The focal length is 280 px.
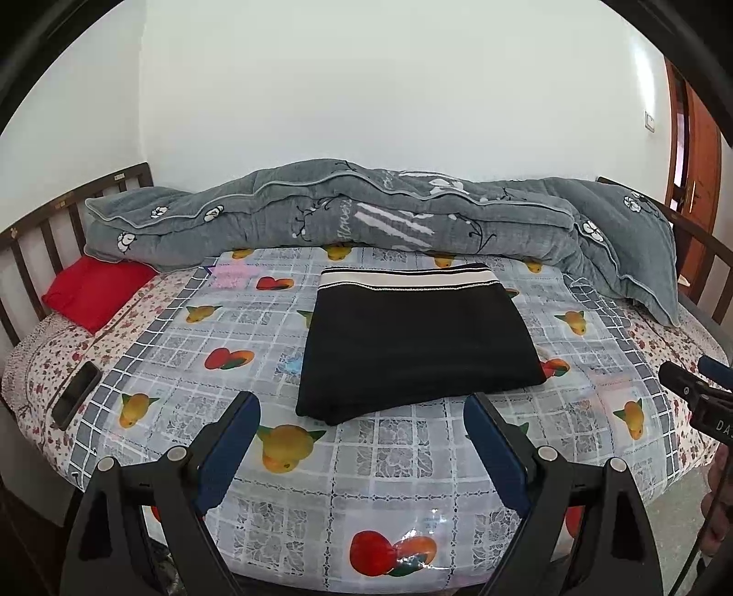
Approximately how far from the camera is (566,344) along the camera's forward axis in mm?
399

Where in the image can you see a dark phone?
(76, 394)

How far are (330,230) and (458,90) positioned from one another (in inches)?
24.68

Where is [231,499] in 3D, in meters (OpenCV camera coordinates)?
(-0.136, 0.188, 0.227)

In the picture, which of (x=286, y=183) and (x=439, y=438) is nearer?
(x=439, y=438)

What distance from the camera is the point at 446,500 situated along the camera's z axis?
227 mm

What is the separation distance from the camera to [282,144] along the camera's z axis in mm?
779

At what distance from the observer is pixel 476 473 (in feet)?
0.799

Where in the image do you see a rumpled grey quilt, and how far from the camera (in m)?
[367,216], 0.591 m

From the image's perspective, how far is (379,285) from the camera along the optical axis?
47.6cm

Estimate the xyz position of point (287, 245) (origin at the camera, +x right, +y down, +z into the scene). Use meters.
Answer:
(-0.185, -0.180, 0.667)

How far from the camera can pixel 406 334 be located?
1.298 feet

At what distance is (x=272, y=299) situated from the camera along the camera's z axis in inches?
20.61

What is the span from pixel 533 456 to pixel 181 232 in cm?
81.7

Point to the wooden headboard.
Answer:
(52,250)

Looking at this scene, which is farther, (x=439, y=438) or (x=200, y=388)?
(x=200, y=388)

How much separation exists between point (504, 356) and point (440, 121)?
2.454ft

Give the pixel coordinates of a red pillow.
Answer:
[92, 289]

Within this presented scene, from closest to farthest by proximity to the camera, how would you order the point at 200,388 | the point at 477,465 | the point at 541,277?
the point at 477,465, the point at 200,388, the point at 541,277

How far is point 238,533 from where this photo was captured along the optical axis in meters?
0.199

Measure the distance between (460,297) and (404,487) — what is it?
306 mm
